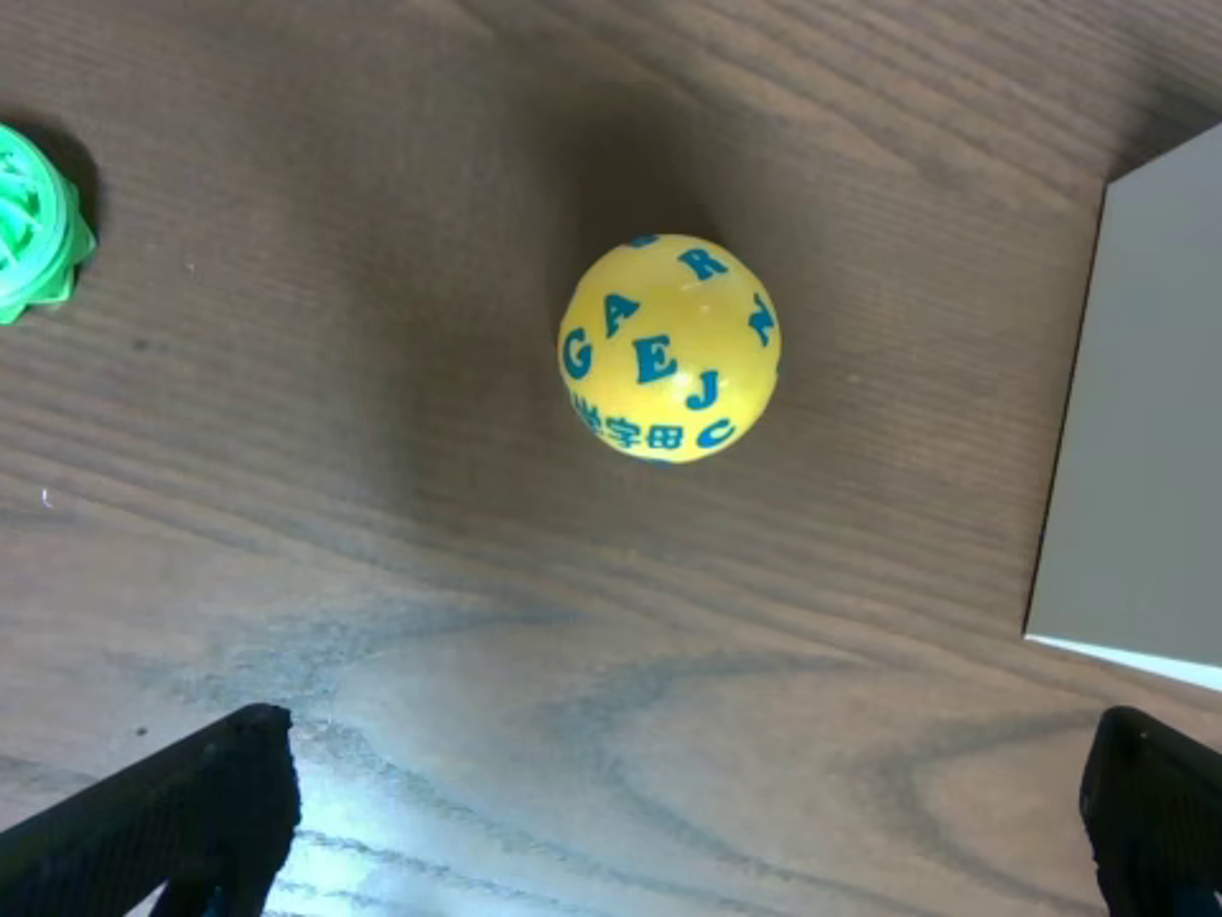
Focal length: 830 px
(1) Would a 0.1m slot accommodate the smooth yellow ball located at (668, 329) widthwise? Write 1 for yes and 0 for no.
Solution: 1
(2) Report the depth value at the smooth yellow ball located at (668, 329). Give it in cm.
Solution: Roughly 22cm.
